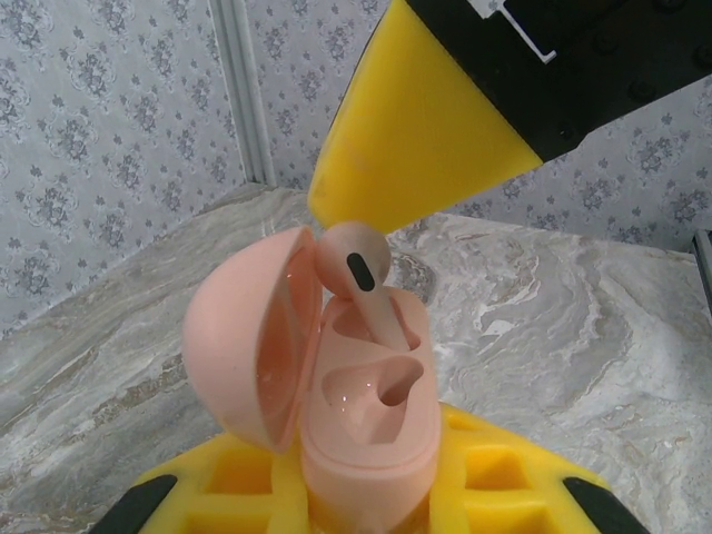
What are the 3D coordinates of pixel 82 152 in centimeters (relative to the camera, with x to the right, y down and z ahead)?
(-35.7, -14.7, 55.4)

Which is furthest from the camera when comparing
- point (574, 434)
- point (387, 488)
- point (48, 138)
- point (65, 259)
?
point (65, 259)

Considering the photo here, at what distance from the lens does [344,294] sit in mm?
84

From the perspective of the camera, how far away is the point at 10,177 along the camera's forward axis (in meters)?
0.485

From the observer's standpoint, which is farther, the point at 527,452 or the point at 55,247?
the point at 55,247

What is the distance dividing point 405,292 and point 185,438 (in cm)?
34.8

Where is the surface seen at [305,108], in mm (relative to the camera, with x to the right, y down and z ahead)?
(-98, -277, 759)

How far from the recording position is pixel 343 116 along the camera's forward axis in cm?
10.2

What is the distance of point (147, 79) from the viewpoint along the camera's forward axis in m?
0.618

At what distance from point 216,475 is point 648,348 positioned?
472mm

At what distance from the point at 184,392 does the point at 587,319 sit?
41.6cm

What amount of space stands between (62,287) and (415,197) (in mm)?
609

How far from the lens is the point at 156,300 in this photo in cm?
52.8

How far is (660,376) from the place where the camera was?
395 millimetres

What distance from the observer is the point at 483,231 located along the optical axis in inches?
24.47

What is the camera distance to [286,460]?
6.6 centimetres

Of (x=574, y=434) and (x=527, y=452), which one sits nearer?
(x=527, y=452)
